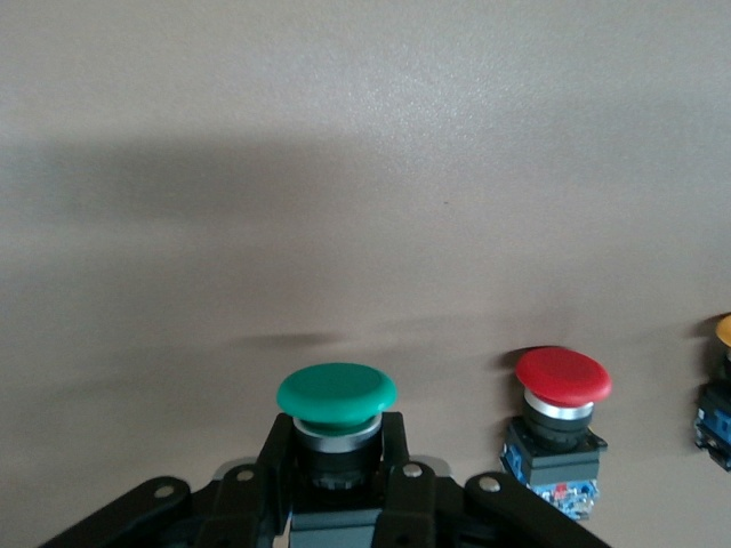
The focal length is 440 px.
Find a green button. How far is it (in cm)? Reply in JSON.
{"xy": [336, 396], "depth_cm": 13.3}
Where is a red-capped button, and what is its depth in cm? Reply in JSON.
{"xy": [564, 377], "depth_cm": 18.5}
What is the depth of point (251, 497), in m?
0.106
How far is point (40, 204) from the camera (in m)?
0.165
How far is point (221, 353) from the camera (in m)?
0.190
